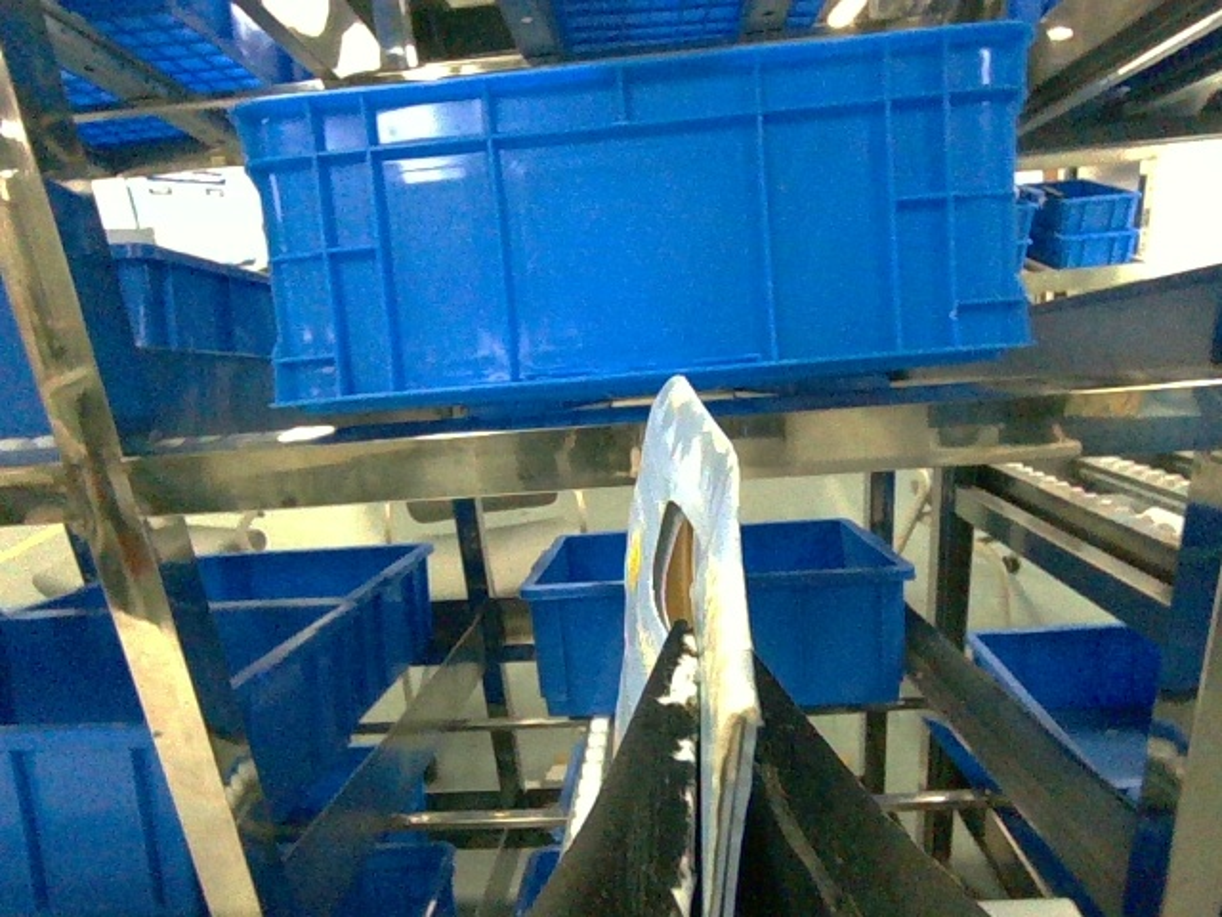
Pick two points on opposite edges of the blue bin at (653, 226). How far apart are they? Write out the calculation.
Physical size ≈ 40.0 cm
Edge pixels: (273, 268), (1013, 188)
Apparent size = √((1013 - 273)² + (268 - 188)²) = 744 px
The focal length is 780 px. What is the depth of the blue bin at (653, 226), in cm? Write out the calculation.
Distance from the camera = focal length × physical size / apparent size = 780 × 40.0 / 744 = 41.9 cm
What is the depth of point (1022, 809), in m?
0.679
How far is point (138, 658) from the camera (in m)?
0.501
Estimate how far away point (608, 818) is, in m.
0.066
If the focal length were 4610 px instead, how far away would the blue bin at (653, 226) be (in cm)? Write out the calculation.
Distance from the camera = focal length × physical size / apparent size = 4610 × 40.0 / 744 = 247.8 cm
